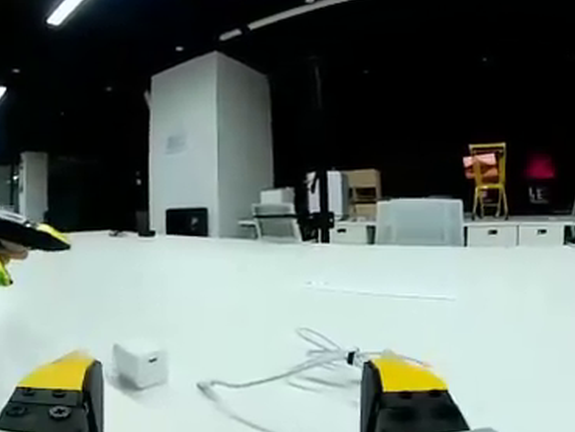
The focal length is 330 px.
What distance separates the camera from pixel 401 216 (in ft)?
5.205

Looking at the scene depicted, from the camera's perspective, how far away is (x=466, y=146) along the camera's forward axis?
11.061 ft

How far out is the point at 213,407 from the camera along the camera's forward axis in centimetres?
21.7

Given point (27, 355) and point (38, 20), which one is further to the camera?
point (38, 20)

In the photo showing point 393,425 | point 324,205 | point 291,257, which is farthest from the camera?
point 324,205

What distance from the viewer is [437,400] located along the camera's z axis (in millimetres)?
79

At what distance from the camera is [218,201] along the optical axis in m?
3.004

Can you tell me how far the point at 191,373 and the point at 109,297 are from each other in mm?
300

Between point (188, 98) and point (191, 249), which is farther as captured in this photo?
point (188, 98)

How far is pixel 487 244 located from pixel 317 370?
2.171 metres

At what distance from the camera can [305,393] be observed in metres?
0.244

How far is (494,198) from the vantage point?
8.490 ft

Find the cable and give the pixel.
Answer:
[291,372]

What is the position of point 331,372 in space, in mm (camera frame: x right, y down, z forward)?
(46, 145, 282)

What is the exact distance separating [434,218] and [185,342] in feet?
4.720

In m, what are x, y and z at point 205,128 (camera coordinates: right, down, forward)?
(-0.765, -0.841, 2.996)

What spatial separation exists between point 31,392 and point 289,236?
2.628 meters

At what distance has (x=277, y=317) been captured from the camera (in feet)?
1.434
